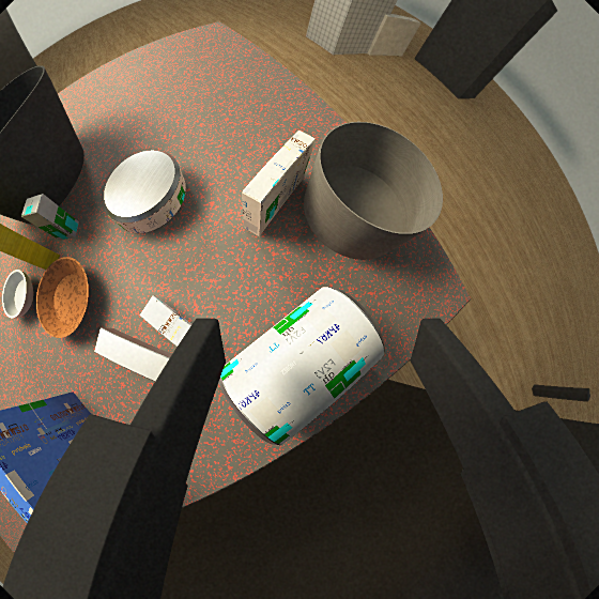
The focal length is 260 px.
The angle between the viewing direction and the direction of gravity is 13 degrees.
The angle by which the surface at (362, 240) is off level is 89 degrees.
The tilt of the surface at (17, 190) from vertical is 7 degrees.
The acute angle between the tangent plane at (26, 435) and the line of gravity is 0 degrees.
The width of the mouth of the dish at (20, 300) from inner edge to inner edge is 0.05 metres.
